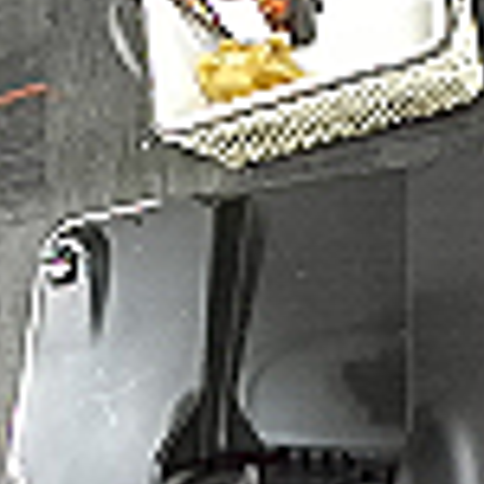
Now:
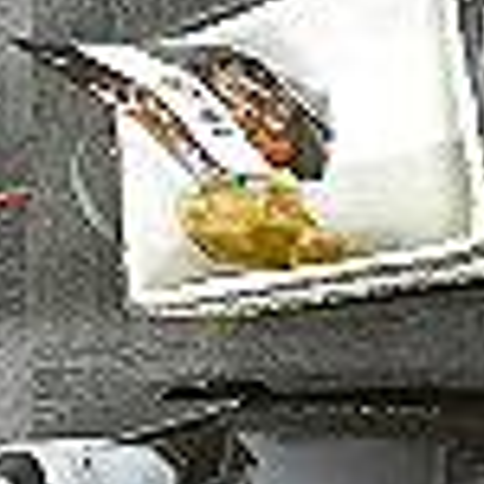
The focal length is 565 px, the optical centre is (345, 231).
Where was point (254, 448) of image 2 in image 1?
[269, 198]
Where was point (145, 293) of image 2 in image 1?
[170, 119]
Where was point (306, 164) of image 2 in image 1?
[301, 26]
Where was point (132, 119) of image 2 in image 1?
out of view
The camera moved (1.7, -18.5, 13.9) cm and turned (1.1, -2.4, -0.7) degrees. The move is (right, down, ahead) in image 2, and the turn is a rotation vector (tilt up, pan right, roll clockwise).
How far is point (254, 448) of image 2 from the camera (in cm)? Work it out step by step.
In image 1: (269, 198)
Lens distortion: small
Without the rotation = (269, 198) rotated by (-1.1, 2.4, 0.7) degrees = (293, 208)
Shift in y = 208 - 448 = -240 px
Pixels from centre = 208 - 231 = -23 px
Depth = (focal length * move down - pixels from centre * move ahead) / shift = (565 * (-18.5) - (-23) * 13.9) / (-240) = (-10452.5 - (-319.7)) / (-240) = -10132.8 / (-240) = 42.2 cm
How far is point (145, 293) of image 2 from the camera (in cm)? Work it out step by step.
In image 1: (170, 119)
Lens distortion: small
Without the rotation = (170, 119) rotated by (-1.1, 2.4, 0.7) degrees = (197, 130)
Shift in y = 130 - 293 = -163 px
Pixels from centre = 130 - 231 = -101 px
Depth = (focal length * move down - pixels from centre * move ahead) / shift = (565 * (-18.5) - (-101) * 13.9) / (-163) = (-10452.5 - (-1403.9)) / (-163) = -9048.6 / (-163) = 55.5 cm
